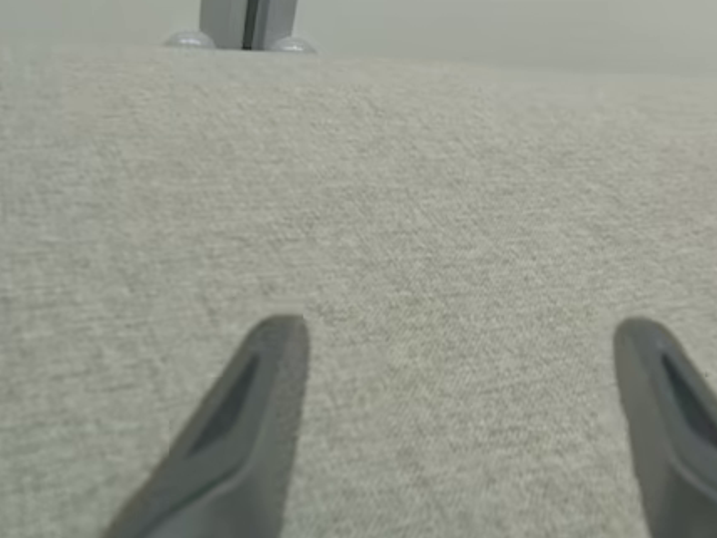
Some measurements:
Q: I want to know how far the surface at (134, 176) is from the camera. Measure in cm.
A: 19
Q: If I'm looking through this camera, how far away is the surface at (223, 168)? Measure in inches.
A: 8
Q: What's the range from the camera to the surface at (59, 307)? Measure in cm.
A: 15
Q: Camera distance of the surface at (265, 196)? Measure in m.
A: 0.19
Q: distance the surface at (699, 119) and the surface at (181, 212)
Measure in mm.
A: 203
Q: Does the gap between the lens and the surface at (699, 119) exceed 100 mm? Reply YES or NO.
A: YES
